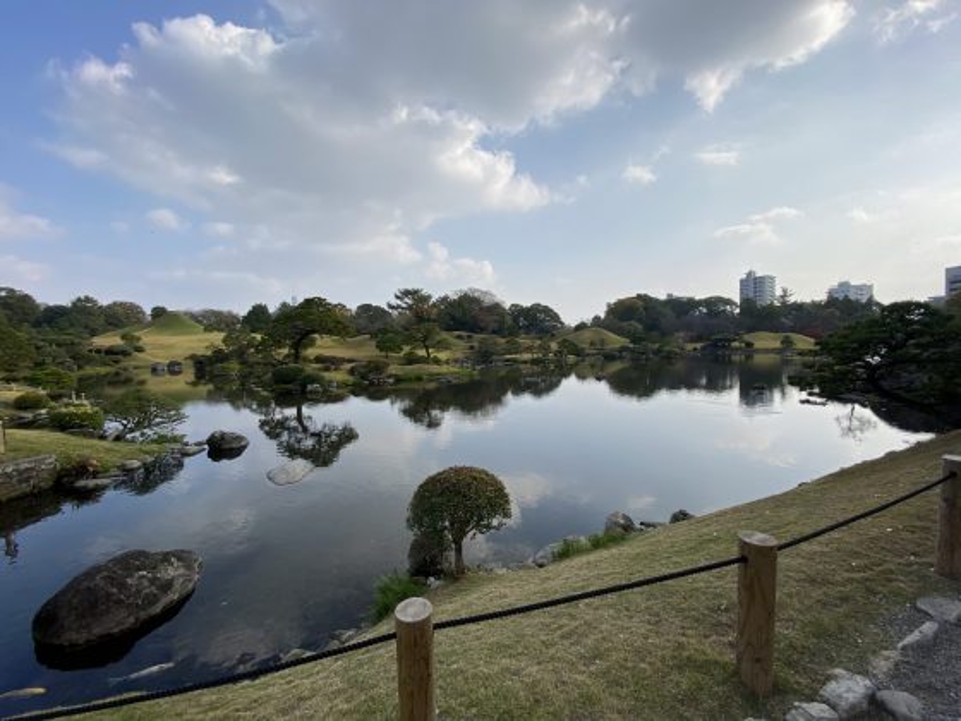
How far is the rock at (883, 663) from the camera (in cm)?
310.0
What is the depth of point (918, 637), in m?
3.314
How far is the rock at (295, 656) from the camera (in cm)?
562.1
